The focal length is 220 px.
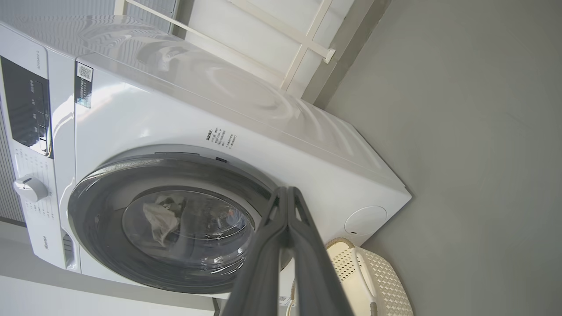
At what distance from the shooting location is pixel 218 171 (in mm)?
348

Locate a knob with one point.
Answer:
(30, 188)

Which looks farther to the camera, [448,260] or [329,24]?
[329,24]

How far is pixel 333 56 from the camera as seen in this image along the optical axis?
1.010 m

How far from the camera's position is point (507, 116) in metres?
0.372

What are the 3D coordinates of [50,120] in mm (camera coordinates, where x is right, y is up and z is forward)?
(-352, 59, 310)

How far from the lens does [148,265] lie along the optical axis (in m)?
0.508

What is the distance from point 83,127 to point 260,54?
2.963ft

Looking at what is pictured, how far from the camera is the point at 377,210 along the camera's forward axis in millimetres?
501

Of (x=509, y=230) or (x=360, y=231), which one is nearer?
(x=509, y=230)

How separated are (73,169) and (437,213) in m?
0.696

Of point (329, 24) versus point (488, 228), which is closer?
point (488, 228)

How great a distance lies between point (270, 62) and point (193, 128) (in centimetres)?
87.4

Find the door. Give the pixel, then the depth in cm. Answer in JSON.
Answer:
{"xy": [96, 245], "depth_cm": 42.7}

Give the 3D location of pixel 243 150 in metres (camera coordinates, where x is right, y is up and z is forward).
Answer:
(-0.065, 0.015, 0.369)

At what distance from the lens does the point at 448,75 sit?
1.681 feet

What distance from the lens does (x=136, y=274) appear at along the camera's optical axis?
49.0 cm

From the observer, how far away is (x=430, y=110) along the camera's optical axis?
0.530 m

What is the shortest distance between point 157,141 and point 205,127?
7.9cm
